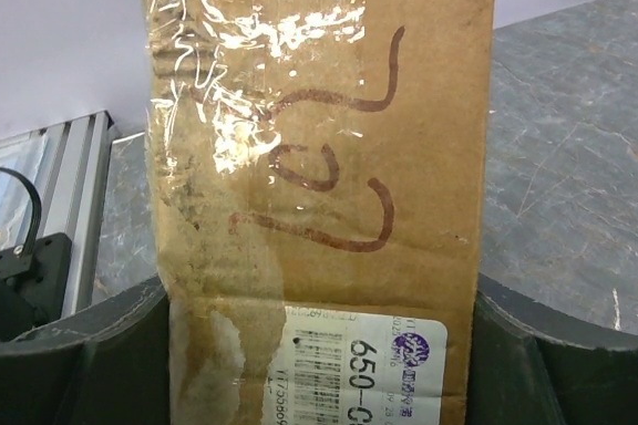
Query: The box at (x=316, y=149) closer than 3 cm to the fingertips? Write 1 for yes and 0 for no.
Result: 0
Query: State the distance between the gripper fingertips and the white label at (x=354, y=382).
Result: It measures 5.9 cm.
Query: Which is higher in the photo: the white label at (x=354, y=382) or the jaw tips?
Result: In the photo, the jaw tips appear higher than the white label at (x=354, y=382).
